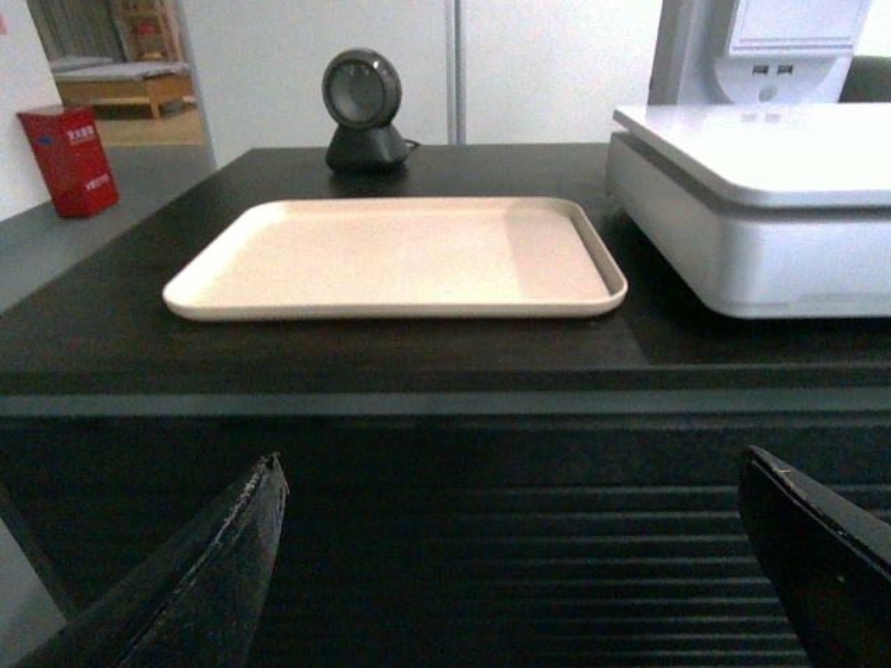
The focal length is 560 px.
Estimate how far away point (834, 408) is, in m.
0.314
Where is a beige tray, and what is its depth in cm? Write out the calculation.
Location: (453, 256)
Opposite edges: (193, 260), (610, 256)
Apparent size = sqrt((610 - 193)^2 + (260 - 256)^2) = 417 px
Real size ≈ 30.8 cm
Distance = focal length * real size / apparent size = 560 * 30.8 / 417 = 41.4 cm
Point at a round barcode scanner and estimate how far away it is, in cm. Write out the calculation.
Location: (359, 82)
Opposite edges: (329, 112), (397, 109)
Apparent size = sqrt((397 - 329)^2 + (112 - 109)^2) = 68 px
Real size ≈ 8.1 cm
Distance = focal length * real size / apparent size = 560 * 8.1 / 68 = 66.7 cm
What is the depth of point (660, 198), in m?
0.393
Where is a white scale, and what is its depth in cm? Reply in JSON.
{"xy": [762, 201], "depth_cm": 28.4}
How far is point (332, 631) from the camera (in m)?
0.400
